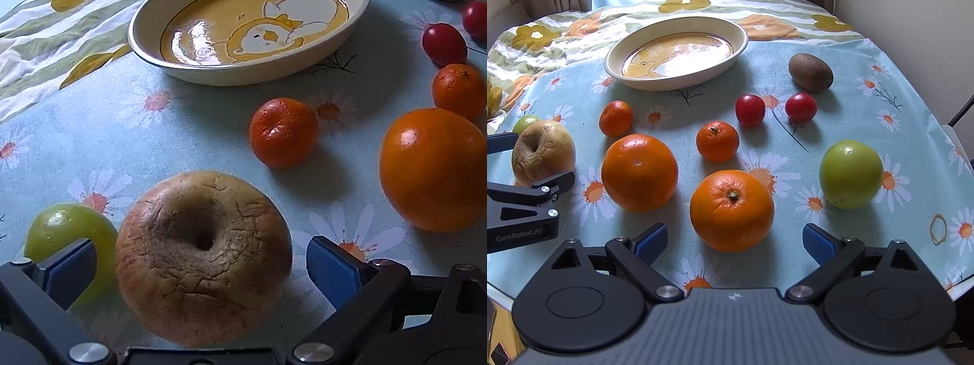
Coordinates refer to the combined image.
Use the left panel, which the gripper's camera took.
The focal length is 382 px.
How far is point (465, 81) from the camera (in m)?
0.174
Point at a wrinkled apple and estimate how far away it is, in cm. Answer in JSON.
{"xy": [203, 258], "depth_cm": 12.9}
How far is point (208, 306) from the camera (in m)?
0.119
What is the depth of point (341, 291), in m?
0.110
